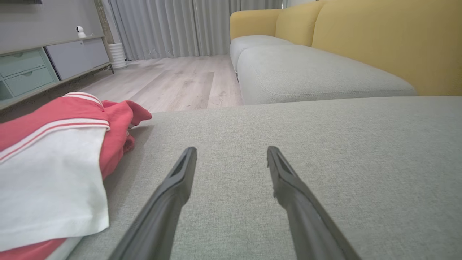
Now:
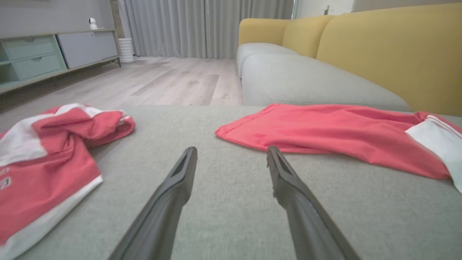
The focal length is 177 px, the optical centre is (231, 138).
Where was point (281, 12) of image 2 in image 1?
[271, 2]
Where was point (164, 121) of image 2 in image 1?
[163, 131]
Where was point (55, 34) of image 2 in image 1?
[44, 46]
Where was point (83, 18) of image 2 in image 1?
[72, 26]
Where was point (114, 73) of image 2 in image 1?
[107, 80]
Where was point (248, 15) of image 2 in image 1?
[237, 8]
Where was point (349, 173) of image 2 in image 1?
[372, 176]
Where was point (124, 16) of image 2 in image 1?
[112, 21]
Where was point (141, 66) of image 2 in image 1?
[134, 70]
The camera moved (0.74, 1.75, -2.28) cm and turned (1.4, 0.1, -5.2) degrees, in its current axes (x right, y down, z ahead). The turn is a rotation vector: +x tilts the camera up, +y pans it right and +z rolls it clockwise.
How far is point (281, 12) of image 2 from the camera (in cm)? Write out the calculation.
Match in image 1: (271, 2)
Lens distortion: small
Corrected for the turn = (271, 2) rotated by (-1.4, -0.1, 5.2) degrees = (282, 13)
Disparity in x = 282 − 281 = 1 px, too small to triangulate
Depth ≈ 306.8 cm
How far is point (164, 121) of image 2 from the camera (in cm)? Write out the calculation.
Match in image 1: (163, 131)
Lens distortion: small
Corrected for the turn = (163, 131) rotated by (-1.4, -0.1, 5.2) degrees = (163, 129)
Disparity in y = 129 − 121 = 8 px, too small to triangulate
Depth ≈ 33.8 cm
